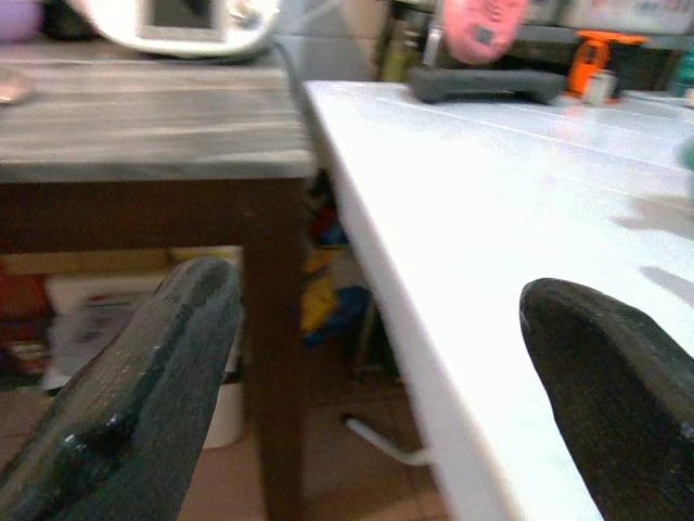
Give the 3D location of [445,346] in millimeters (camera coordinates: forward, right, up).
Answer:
(180, 38, -35)

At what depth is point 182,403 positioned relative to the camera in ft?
0.231

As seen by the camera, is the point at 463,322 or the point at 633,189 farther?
the point at 633,189

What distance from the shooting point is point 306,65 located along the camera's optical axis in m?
0.933

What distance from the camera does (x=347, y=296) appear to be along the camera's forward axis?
2.796ft

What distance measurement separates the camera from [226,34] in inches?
25.33

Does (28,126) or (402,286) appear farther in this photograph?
(28,126)

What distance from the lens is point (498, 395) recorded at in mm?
159

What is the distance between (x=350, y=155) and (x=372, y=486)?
0.714 meters

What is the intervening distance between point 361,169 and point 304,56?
69.2 centimetres

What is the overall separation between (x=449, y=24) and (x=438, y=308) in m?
0.513

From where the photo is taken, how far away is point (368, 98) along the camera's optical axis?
1.821 ft

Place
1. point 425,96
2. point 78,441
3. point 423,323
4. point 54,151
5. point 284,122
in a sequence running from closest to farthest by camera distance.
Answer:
point 78,441 < point 423,323 < point 54,151 < point 284,122 < point 425,96

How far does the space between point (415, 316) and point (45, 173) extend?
29.2 centimetres

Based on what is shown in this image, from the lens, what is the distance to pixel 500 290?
8.40 inches

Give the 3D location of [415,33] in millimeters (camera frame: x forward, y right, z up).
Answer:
(622, 92, 322)

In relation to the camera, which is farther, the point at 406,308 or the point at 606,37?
the point at 606,37

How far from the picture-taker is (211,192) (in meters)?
0.352

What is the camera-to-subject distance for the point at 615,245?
0.851 feet

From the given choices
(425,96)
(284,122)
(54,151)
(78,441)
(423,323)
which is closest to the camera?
(78,441)

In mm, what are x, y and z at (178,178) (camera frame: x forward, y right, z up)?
(339, -133, 63)

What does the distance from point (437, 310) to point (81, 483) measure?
16.3 centimetres

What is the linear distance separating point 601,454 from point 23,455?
0.084 m
